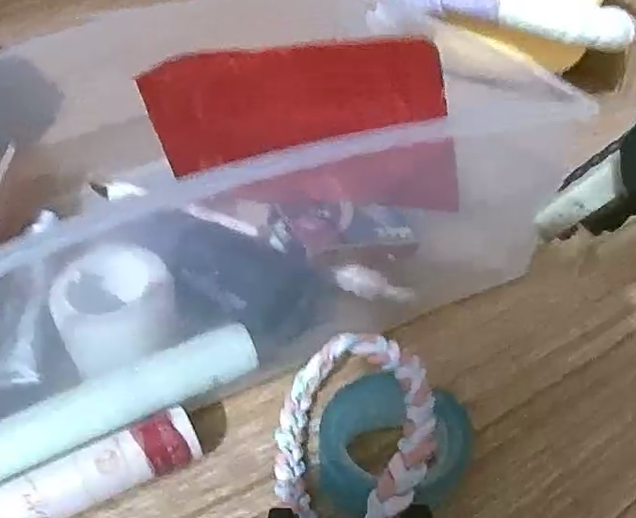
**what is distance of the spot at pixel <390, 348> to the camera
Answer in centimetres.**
About 13.3 centimetres.

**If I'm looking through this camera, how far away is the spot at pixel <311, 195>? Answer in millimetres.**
About 133 millimetres.

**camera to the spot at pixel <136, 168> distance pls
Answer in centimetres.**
About 27.1 centimetres.

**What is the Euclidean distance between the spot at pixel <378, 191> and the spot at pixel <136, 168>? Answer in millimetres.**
About 166 millimetres.

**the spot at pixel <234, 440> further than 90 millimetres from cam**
Yes.

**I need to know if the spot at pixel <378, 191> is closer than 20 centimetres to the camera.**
Yes.

